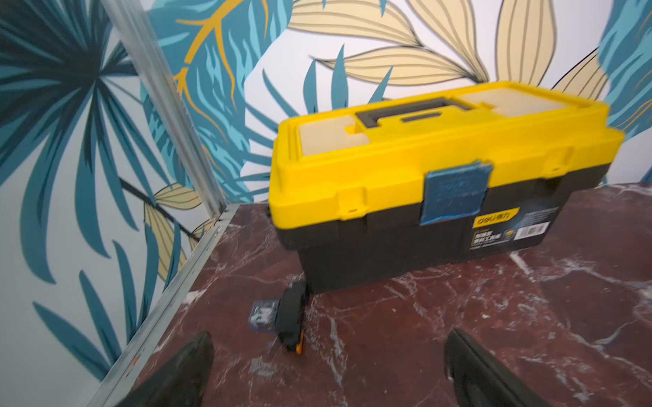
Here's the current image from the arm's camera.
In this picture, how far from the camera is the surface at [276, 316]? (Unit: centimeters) 27.7
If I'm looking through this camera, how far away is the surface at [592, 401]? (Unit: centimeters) 20.0
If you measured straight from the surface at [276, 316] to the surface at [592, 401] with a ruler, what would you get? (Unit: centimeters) 30.3
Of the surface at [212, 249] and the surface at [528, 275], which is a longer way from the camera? surface at [212, 249]
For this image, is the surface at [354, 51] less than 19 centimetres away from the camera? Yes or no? No.
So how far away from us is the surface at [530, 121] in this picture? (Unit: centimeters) 21.9
